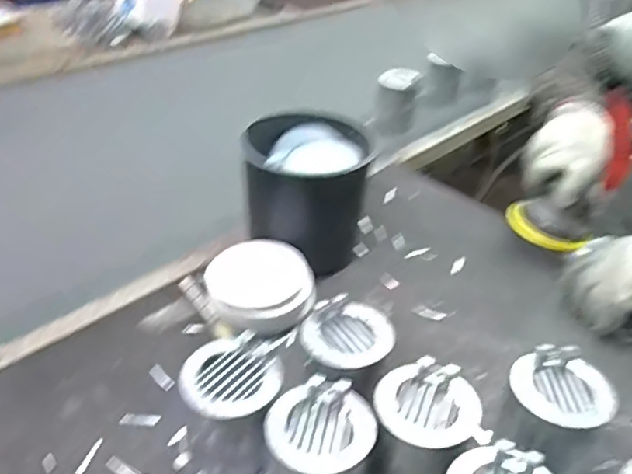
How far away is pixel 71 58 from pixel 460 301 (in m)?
1.14

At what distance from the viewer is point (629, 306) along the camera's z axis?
2.202ft

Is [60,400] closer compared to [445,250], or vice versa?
[60,400]

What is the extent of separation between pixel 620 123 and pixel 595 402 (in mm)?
1331

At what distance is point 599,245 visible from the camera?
72.6cm

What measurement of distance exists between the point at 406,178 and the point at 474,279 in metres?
0.28

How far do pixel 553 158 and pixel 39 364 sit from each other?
27.81 inches

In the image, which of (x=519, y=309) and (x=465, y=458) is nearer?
(x=465, y=458)

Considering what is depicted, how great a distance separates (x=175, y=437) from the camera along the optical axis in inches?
22.60

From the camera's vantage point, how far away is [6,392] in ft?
2.00

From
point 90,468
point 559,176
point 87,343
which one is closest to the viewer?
point 90,468

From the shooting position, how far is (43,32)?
1501mm

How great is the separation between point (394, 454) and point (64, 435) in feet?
1.09

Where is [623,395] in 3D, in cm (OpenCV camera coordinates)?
(36.4, 18.8, 67.1)

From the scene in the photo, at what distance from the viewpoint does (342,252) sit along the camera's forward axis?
0.81 meters

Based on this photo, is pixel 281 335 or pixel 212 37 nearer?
pixel 281 335

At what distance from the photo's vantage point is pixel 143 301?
731 mm

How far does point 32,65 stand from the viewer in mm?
1370

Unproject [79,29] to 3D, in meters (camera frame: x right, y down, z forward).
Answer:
(-0.693, -0.607, 1.660)

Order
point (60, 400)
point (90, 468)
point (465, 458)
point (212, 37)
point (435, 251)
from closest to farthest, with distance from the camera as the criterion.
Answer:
point (465, 458) < point (90, 468) < point (60, 400) < point (435, 251) < point (212, 37)

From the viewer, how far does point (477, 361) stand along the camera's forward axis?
27.05 inches

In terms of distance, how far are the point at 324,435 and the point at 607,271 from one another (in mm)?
426

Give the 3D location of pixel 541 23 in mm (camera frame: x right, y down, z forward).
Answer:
(599, -566, 1504)
